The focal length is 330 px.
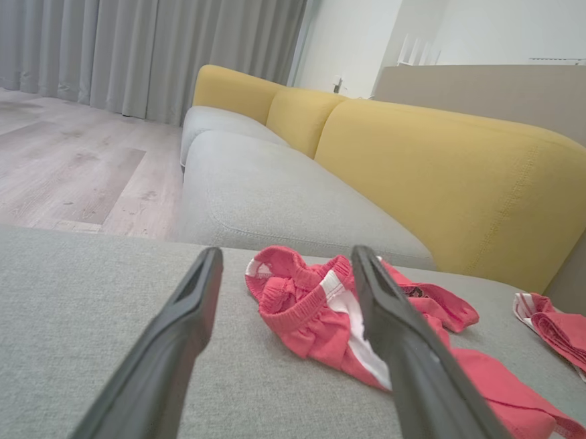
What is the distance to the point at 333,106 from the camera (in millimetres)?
1667

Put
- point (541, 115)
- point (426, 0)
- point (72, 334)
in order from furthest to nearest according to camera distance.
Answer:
point (426, 0) → point (541, 115) → point (72, 334)

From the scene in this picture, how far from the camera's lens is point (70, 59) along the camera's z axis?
2.915 m

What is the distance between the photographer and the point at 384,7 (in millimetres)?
1886

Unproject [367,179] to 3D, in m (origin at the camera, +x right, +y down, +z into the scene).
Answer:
(0.269, -0.143, 1.196)

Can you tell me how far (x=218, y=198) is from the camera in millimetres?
693

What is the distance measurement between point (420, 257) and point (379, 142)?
0.567 meters

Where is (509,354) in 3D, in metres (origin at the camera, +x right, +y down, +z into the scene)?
(0.241, 0.150, 0.357)

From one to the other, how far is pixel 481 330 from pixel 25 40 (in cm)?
389.2

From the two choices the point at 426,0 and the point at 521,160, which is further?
the point at 426,0

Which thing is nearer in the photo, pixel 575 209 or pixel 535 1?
pixel 575 209

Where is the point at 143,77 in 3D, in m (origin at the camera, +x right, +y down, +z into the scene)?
(-1.431, -1.361, 3.119)

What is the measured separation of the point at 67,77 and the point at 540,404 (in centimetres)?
383.9

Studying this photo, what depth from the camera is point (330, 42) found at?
257.7 centimetres

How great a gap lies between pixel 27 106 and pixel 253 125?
1.807 meters

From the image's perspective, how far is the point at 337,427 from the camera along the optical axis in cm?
21.0

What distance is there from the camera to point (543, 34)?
1225 millimetres

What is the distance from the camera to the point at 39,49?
2.829 m

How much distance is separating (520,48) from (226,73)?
2.005 meters

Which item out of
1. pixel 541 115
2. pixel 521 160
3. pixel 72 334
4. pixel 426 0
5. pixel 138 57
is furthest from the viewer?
pixel 138 57

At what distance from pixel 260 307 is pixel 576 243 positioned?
924 millimetres

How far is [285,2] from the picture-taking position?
10.638 feet

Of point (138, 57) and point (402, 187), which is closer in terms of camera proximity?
point (402, 187)
